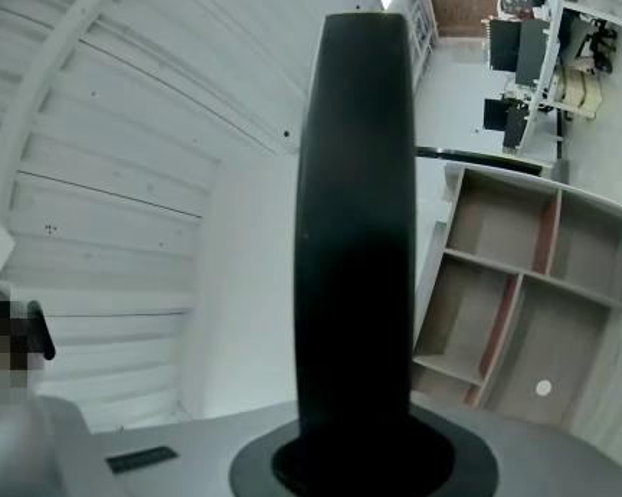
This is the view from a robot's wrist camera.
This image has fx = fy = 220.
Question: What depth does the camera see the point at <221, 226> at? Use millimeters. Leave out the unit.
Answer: 1377

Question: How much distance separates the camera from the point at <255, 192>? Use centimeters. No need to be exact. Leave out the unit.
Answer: 123

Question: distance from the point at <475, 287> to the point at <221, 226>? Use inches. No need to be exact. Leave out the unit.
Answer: 54

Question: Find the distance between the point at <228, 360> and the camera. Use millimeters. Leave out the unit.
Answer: 1132

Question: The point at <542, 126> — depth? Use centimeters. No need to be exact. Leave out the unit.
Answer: 187

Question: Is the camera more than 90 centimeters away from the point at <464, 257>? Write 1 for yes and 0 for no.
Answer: 0

